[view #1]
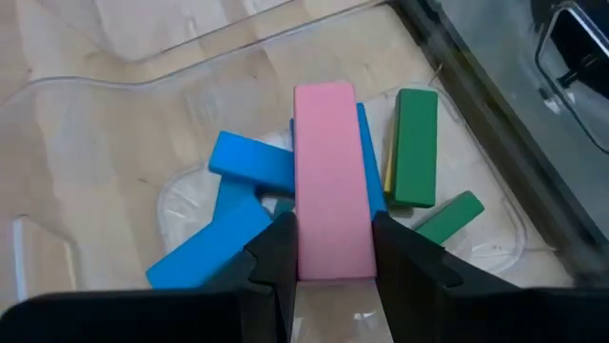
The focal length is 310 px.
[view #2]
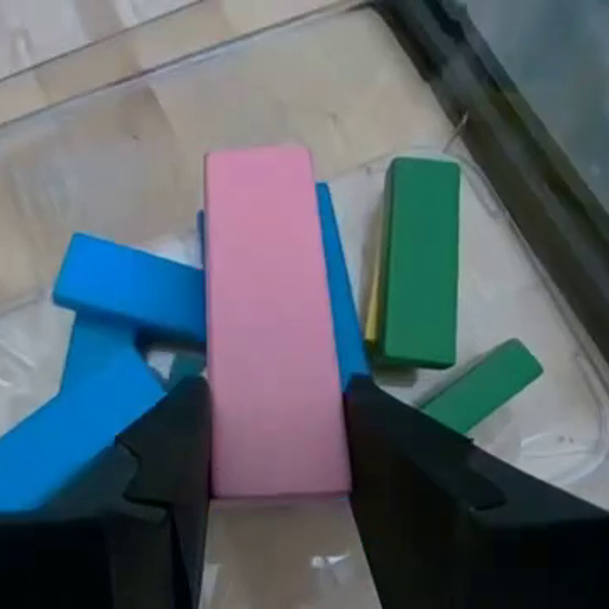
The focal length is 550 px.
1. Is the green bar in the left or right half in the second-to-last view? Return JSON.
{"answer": "right"}
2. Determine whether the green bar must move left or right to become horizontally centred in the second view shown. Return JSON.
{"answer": "left"}
